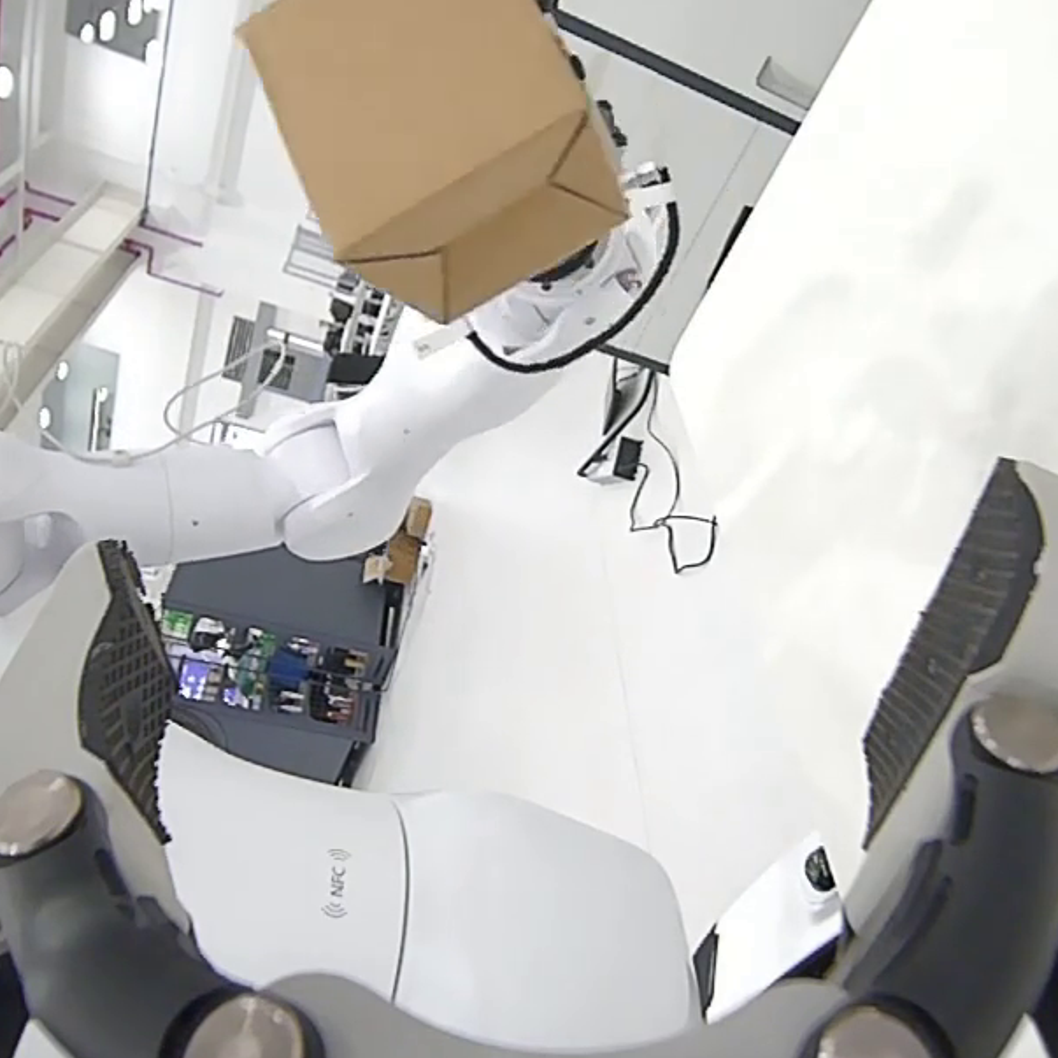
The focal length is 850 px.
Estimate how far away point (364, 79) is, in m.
0.235
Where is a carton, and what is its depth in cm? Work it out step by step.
Location: (432, 104)
Edge pixels: (300, 182), (563, 42)
Size in pixels = √((563 - 300)² + (182 - 42)²) = 298 px
Physical size ≈ 8.4 cm
Distance from the camera = focal length · physical size / size in pixels = 850 · 8.4 / 298 = 24.0 cm
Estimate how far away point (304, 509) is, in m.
0.613
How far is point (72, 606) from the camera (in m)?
0.101
